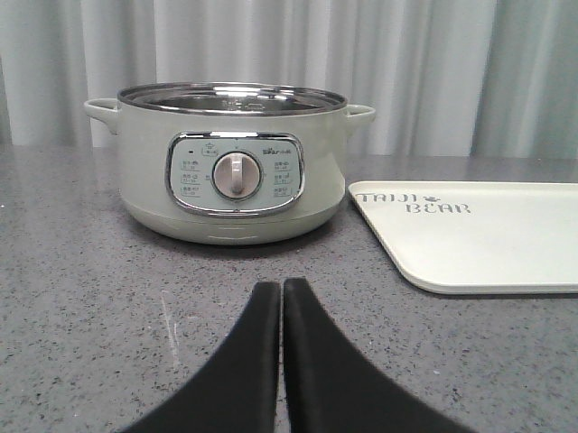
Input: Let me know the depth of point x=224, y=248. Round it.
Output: 44 centimeters
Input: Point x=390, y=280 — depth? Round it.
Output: 39 centimeters
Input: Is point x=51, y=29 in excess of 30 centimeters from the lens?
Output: yes
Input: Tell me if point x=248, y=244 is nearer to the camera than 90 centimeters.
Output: yes
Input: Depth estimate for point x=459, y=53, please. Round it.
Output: 78 centimeters
